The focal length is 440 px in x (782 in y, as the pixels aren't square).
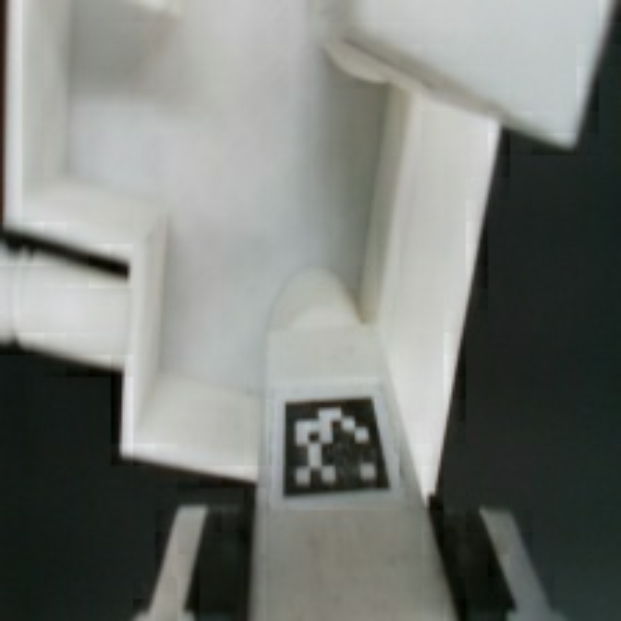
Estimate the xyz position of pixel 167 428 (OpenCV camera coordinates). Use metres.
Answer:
(-0.043, 0.020, 0.128)

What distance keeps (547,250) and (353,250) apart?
0.069 metres

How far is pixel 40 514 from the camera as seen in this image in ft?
0.506

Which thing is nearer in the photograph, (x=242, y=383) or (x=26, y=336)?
(x=26, y=336)

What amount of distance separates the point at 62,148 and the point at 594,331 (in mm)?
182

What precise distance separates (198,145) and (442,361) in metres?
0.082

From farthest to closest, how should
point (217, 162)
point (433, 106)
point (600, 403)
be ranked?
point (600, 403) → point (217, 162) → point (433, 106)

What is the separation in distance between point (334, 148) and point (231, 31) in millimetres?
37

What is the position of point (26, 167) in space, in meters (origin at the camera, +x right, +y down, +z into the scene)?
(-0.073, -0.020, 0.111)

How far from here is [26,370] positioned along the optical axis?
0.145 m

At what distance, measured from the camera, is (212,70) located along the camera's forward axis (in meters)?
0.133

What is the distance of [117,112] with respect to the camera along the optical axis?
0.133 m

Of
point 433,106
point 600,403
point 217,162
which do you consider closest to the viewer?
point 433,106

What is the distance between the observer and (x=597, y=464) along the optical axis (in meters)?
0.169

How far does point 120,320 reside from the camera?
0.423 ft

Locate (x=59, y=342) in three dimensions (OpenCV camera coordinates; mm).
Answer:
(-74, 6, 127)

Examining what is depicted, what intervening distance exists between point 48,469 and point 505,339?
0.163 metres

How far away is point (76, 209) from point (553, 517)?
177 mm

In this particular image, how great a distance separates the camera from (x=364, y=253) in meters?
0.146

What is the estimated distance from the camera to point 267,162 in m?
0.139

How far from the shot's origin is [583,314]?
159 mm

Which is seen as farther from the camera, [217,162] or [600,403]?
[600,403]

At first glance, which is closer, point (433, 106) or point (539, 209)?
point (433, 106)
